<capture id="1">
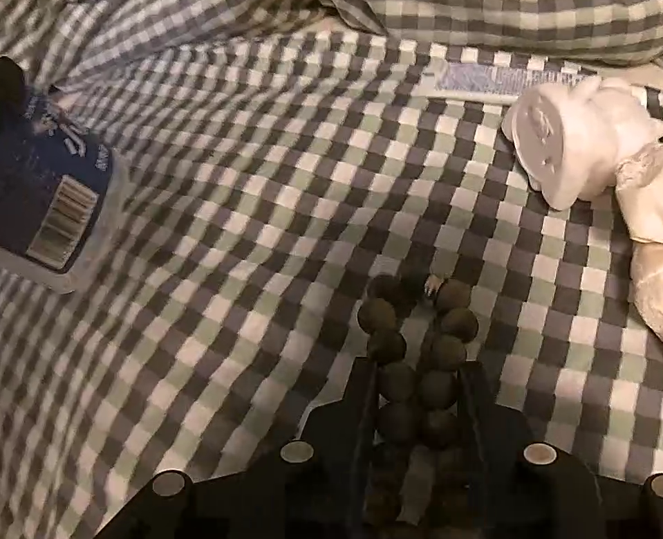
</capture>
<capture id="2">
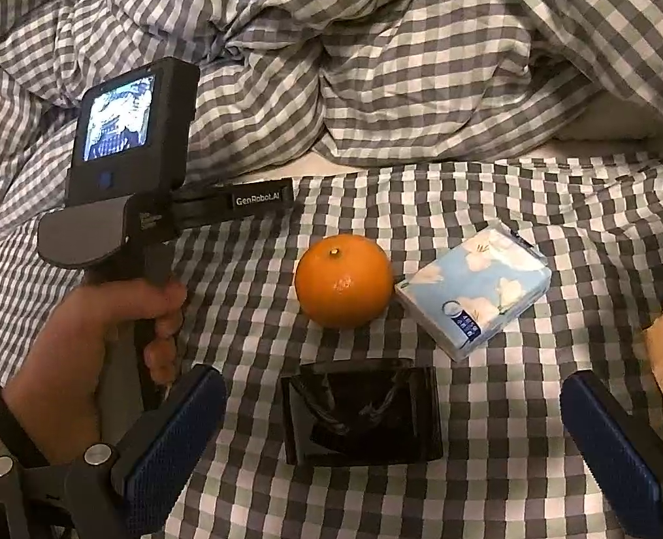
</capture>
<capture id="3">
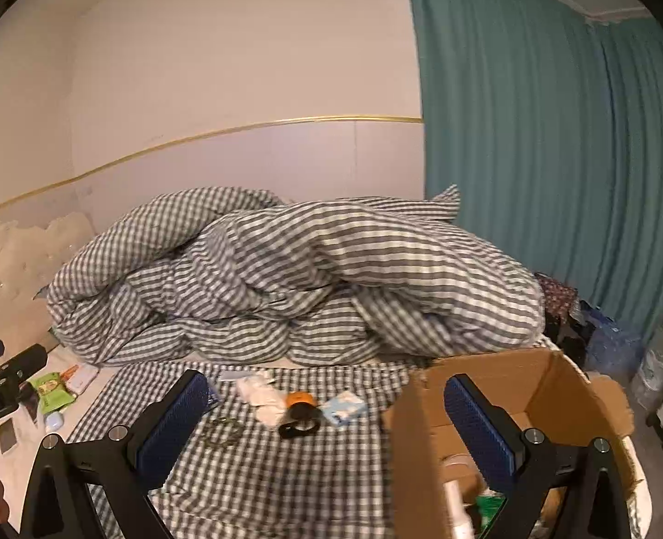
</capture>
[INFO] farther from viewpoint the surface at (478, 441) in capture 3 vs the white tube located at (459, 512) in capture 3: The white tube located at (459, 512) in capture 3
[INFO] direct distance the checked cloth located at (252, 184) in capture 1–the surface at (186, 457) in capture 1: 123 mm
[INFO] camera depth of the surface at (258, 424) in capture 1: 135 mm
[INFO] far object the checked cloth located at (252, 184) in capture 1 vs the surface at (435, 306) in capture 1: The checked cloth located at (252, 184) in capture 1
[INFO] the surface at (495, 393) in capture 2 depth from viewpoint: 181 mm
